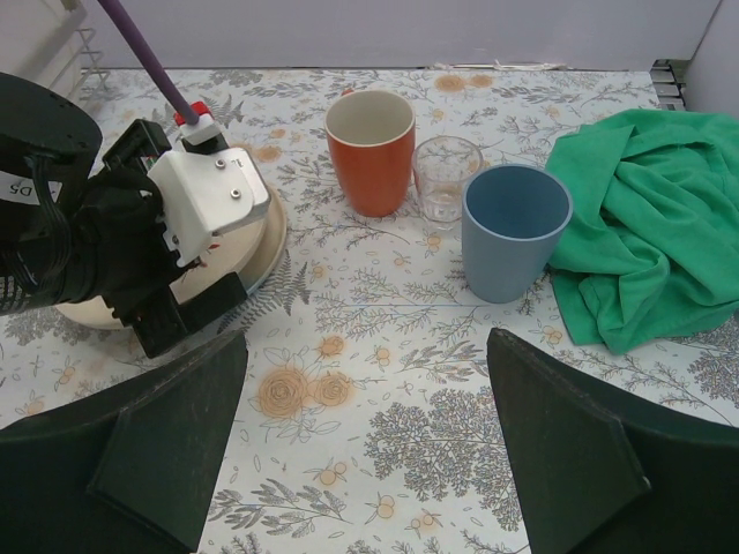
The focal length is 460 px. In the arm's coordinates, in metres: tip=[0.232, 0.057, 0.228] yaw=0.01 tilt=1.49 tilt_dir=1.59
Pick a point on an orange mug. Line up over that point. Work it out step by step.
Orange mug: pixel (371, 124)
Where the gripper would land: (394, 481)
Gap right in the image ≈ -0.010 m
Gap up in the image ≈ 0.307 m
Image right, in the arm's axes = (cos(yaw), sin(yaw)) = (cos(0.01), sin(0.01)) = (1.000, 0.010)
Image up, in the arm's axes = (-sin(yaw), cos(yaw)) = (-0.010, 1.000)
Move = gap right * image right + gap up * image up = -0.010 * (1.000, 0.010) + 0.307 * (-0.010, 1.000) = (-0.013, 0.307) m
New position = tip + move = (0.232, 0.057) + (-0.013, 0.307) = (0.219, 0.364) m
Distance to move = sqrt((-0.013)^2 + 0.307^2) = 0.307 m
Lined up to begin with (within 0.02 m)? 0.307 >= 0.02, so no
